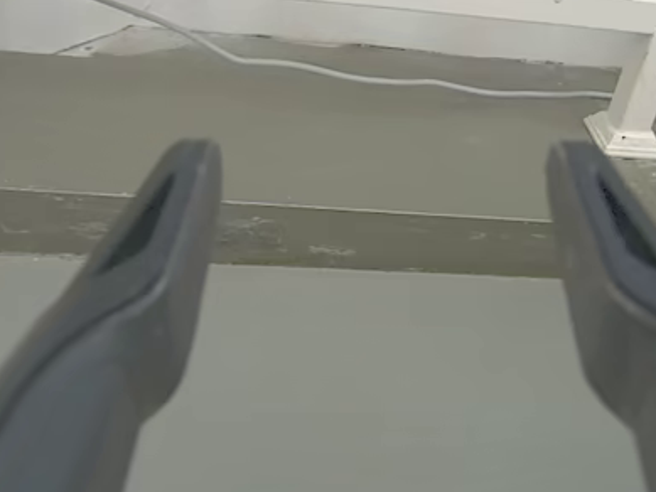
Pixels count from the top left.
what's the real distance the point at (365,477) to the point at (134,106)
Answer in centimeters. approx. 43.4 cm
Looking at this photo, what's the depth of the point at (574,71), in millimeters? approx. 1016 mm
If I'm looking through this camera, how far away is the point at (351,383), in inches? approx. 27.6 in
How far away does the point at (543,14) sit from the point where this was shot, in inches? approx. 30.2 in
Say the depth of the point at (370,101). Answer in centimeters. approx. 90.6 cm
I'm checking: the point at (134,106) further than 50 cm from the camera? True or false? true
